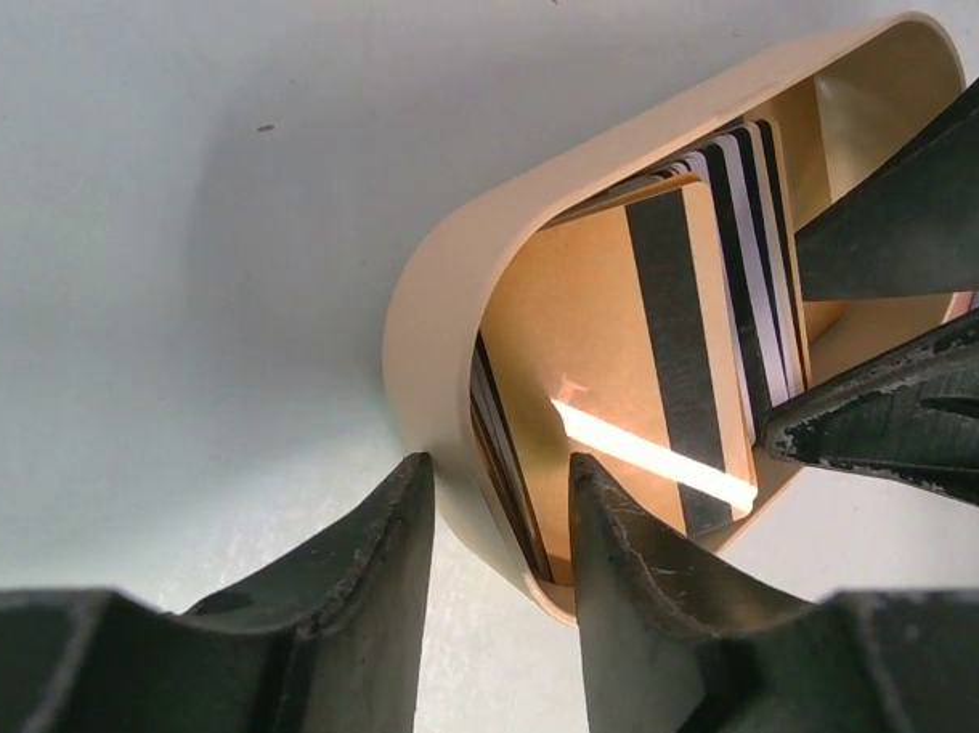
forward reach from the fingertips to the card holder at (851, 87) = 4.9 inches.
the card holder horizontal side vs hand = Right.
